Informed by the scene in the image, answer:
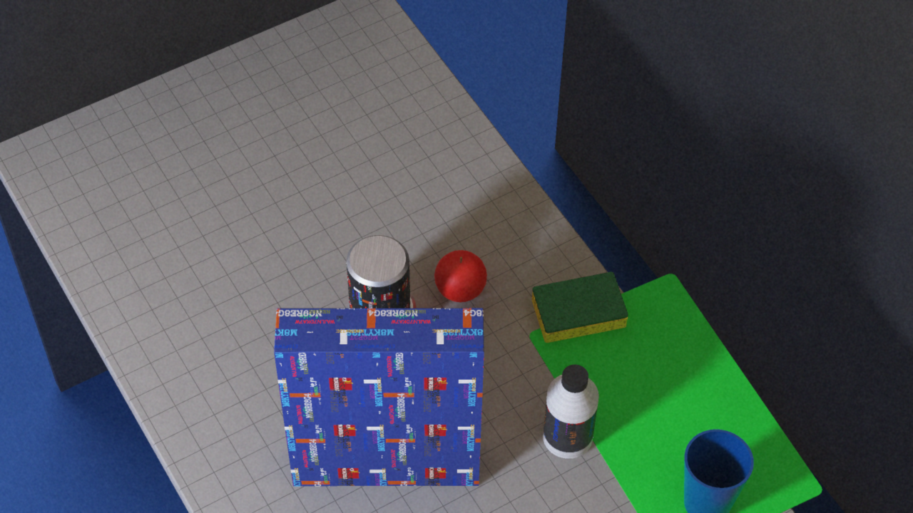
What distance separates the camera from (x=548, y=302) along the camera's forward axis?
2193 millimetres

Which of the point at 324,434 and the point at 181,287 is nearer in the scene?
the point at 324,434

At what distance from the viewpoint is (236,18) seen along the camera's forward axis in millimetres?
2436

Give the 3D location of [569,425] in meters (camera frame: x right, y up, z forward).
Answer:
(0.129, -0.194, 2.037)

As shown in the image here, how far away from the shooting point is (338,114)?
2.401 meters

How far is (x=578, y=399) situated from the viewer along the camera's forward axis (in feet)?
6.602

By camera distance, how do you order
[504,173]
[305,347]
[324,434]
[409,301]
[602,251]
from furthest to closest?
[602,251] → [504,173] → [409,301] → [324,434] → [305,347]

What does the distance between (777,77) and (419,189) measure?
502 millimetres

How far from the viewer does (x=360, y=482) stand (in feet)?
6.798

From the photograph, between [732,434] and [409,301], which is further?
[409,301]

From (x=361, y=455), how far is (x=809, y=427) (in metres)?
0.974

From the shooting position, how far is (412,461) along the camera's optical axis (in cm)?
203.0

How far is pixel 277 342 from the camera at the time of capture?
184.3 cm

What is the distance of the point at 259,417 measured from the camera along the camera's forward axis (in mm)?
2131

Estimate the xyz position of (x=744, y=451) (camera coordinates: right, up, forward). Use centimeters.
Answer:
(32.3, -21.9, 199.9)

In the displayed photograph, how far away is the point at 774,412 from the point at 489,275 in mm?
773

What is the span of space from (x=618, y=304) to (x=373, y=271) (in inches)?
12.63
